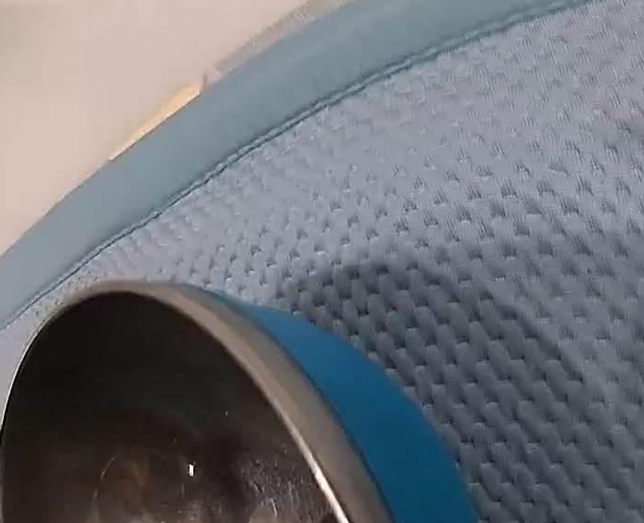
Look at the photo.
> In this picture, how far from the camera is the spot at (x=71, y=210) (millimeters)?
217
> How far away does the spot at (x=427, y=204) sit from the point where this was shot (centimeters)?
12.7
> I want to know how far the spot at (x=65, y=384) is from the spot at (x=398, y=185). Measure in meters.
0.087
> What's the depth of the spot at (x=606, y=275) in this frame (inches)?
4.1
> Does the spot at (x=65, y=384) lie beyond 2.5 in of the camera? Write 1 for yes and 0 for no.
1
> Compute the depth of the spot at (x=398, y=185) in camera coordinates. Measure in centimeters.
13.2
